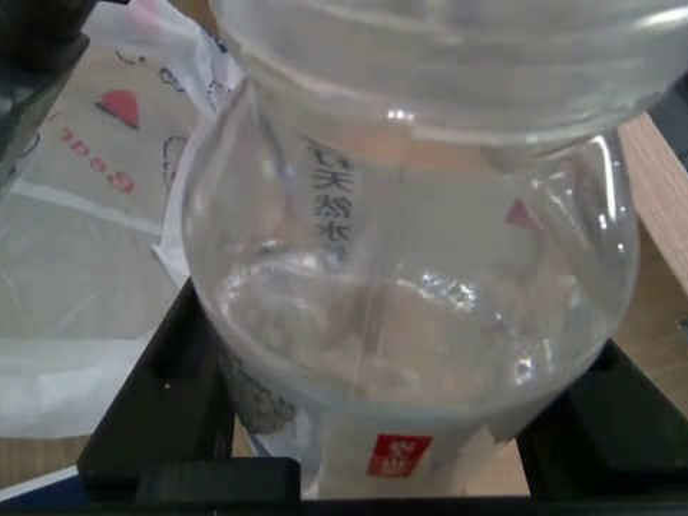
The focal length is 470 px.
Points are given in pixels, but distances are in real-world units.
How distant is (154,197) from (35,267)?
0.097 metres

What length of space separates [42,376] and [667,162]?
29.0 cm

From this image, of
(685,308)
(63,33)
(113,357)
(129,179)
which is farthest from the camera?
(129,179)

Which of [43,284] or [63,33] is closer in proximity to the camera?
[63,33]

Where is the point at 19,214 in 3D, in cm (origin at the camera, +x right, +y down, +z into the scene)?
(-16.9, -2.3, 23.1)

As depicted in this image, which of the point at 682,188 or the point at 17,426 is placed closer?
the point at 17,426

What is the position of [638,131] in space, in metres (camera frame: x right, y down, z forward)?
(0.142, -0.062, 0.233)

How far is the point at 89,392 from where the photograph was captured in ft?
0.593

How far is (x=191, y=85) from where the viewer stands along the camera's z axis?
316 millimetres

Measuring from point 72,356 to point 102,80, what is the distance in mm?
200

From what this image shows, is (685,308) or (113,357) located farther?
(685,308)

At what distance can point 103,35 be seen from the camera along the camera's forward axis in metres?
0.271

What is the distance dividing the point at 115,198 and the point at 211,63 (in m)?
0.116

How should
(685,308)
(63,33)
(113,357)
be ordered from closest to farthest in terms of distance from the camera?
(63,33) < (113,357) < (685,308)

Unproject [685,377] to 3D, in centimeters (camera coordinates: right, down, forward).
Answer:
(18.2, 6.4, 25.7)

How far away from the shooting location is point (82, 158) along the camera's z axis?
276 mm

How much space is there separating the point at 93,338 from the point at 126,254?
2.54 inches

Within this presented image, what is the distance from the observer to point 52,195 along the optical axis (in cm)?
25.1

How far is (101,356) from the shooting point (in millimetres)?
196

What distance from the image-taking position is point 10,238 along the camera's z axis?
22.1 cm

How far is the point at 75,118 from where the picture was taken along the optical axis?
0.940 feet

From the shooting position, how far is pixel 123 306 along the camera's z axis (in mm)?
245

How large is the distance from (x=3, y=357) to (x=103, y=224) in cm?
11.6
